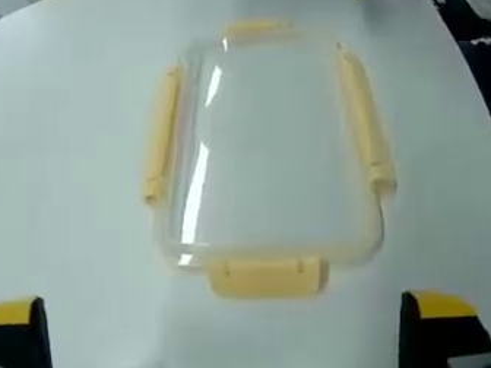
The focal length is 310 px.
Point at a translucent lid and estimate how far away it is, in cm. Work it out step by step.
Location: (266, 165)
Endpoints: (171, 147), (358, 140)
Size in pixels = sqrt((358 - 171)^2 + (147 - 140)^2) = 187 px
True size: about 13.4 cm
Depth = focal length * true size / size in pixels = 310 * 13.4 / 187 = 22.2 cm
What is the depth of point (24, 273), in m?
0.20
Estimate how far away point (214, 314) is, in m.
0.16
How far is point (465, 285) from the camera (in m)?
0.13
